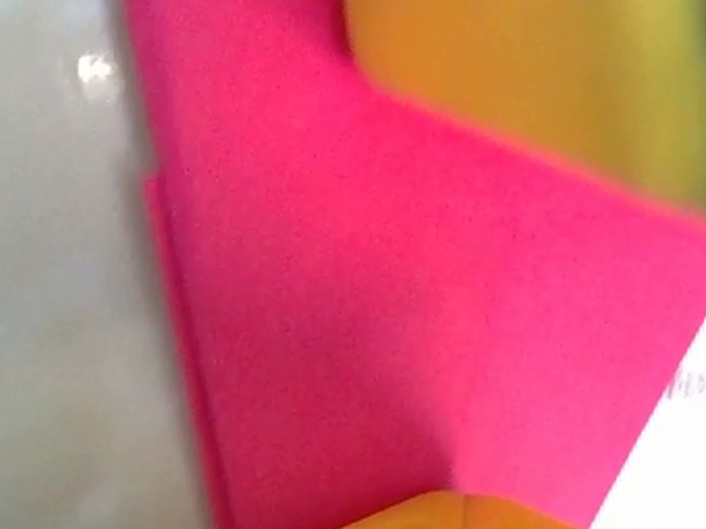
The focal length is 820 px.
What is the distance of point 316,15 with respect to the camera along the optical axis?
0.077 metres

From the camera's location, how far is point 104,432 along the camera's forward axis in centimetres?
7.6

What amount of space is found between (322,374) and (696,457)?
63 millimetres

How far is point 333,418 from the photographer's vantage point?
8.5cm

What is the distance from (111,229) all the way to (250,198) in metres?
0.012

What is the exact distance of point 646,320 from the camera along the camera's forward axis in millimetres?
104

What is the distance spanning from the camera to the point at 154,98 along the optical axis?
0.072 m

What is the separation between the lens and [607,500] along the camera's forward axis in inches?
4.22

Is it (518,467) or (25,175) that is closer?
(25,175)

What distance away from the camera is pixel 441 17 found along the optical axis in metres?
0.062

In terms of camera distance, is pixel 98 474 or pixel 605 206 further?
pixel 605 206

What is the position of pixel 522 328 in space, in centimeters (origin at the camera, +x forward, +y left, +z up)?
(9.5, -2.0, -0.8)

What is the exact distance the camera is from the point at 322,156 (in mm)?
80

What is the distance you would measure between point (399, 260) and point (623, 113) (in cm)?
4.2

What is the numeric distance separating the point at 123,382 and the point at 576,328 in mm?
53

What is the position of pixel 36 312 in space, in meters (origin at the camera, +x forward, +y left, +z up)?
(0.071, 0.026, -0.004)

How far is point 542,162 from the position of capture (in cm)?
9.2

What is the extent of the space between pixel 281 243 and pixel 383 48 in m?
0.021

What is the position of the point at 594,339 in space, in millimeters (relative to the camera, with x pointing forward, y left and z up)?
(100, -30, -9)
